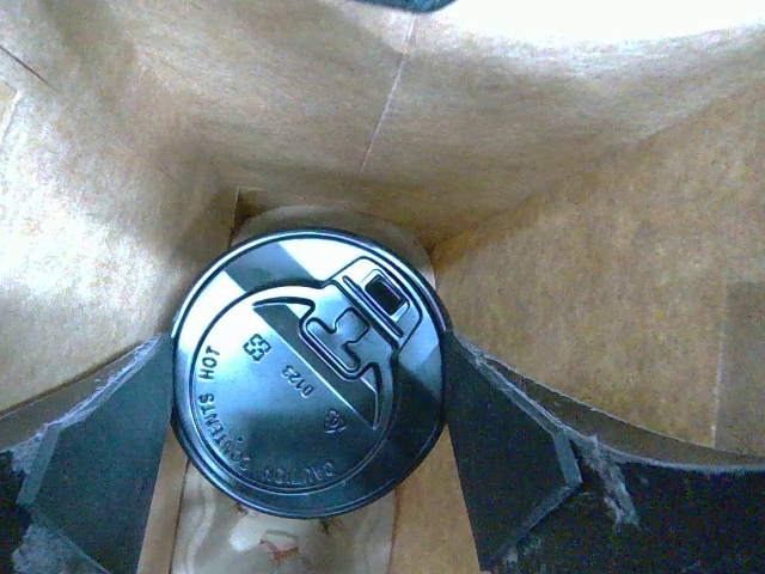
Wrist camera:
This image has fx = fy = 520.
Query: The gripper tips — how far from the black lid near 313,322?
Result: The black lid near 313,322 sits 8 mm from the gripper's fingertips.
